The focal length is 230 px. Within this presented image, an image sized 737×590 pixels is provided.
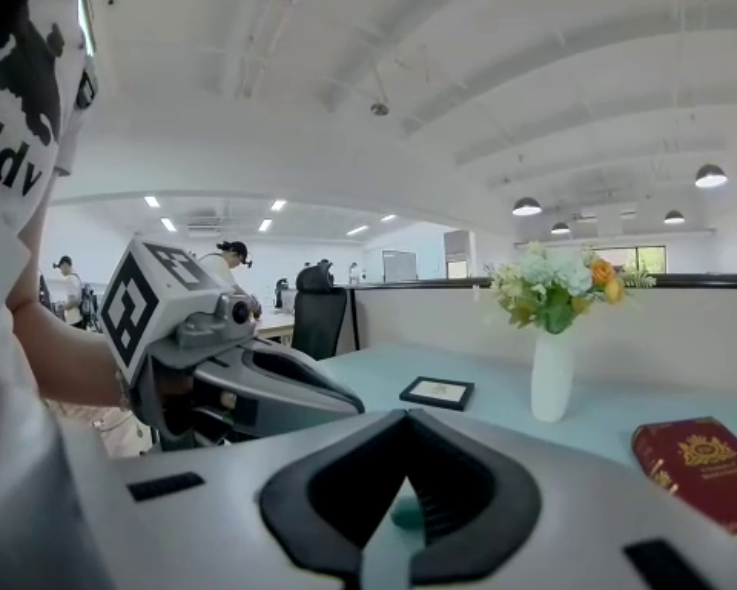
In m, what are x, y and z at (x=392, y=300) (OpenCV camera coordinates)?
(0.109, 0.025, 1.070)

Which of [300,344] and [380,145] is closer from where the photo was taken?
[300,344]

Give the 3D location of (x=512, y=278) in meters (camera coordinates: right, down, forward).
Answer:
(0.212, -0.025, 0.304)

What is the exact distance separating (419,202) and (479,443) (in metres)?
4.123

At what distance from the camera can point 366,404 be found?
0.502 metres

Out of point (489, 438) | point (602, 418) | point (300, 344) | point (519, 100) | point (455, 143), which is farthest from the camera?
point (455, 143)

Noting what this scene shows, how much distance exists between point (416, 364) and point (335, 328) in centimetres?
59.3

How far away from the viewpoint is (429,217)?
4.026 meters

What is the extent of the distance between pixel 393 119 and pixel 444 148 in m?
1.156

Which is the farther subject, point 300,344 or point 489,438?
point 300,344

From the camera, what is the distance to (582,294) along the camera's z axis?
25.9 centimetres

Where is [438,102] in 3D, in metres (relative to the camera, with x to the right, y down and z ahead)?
(0.920, -2.863, 2.747)

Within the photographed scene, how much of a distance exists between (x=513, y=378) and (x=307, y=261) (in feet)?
15.832

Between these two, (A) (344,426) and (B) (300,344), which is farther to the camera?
(B) (300,344)

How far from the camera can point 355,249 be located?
5200mm

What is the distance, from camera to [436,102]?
275.0cm

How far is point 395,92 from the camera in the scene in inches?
105.08

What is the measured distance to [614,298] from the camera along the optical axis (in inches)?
8.59

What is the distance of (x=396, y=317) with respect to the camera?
1.055 m

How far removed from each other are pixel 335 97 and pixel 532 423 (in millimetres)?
3770

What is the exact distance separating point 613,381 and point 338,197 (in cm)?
322.4

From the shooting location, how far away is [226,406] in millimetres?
110

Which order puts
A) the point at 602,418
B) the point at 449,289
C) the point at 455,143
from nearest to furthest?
1. the point at 602,418
2. the point at 449,289
3. the point at 455,143
